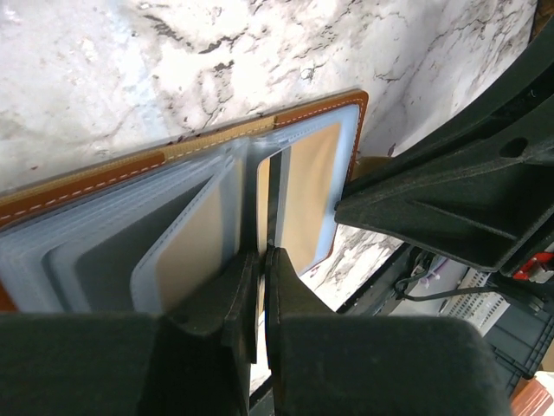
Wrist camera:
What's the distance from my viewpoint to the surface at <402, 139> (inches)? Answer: It's 8.6 inches away.
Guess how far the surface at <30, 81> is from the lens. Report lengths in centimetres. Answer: I'd say 7.1 centimetres.
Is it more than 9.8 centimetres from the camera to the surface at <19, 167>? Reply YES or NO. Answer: NO
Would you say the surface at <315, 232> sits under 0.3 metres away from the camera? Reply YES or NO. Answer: YES
